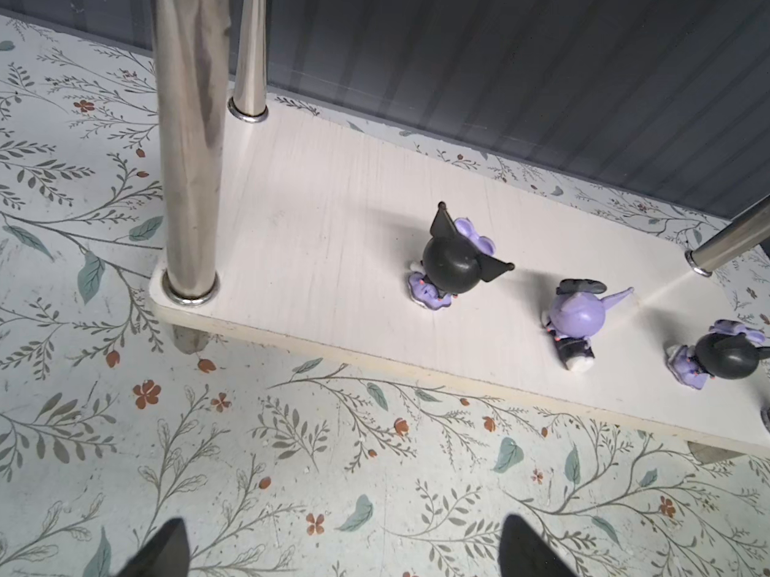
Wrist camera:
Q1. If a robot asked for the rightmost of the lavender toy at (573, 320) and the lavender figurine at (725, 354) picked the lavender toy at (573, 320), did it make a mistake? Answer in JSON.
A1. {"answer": "yes"}

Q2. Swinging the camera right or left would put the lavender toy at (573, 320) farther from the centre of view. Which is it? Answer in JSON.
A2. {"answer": "left"}

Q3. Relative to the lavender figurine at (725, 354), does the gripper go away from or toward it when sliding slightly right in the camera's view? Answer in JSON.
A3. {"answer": "toward"}

